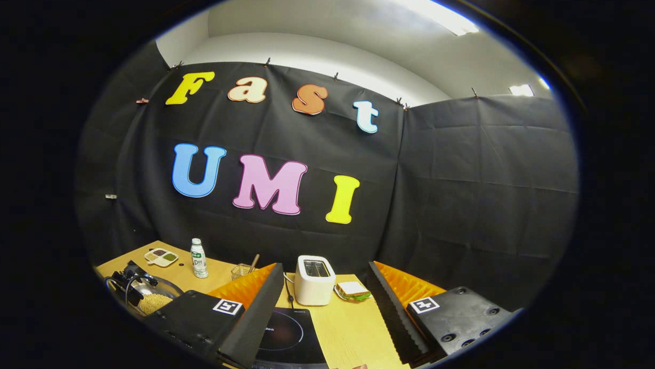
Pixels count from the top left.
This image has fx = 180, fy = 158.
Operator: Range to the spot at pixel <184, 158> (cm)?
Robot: ~69 centimetres
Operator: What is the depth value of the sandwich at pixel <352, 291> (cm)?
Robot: ~53 centimetres
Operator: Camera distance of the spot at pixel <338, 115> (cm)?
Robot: ~107 centimetres
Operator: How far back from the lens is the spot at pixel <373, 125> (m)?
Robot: ~1.16 metres
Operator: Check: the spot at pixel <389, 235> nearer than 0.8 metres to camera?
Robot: no
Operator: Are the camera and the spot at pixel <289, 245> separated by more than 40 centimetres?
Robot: yes
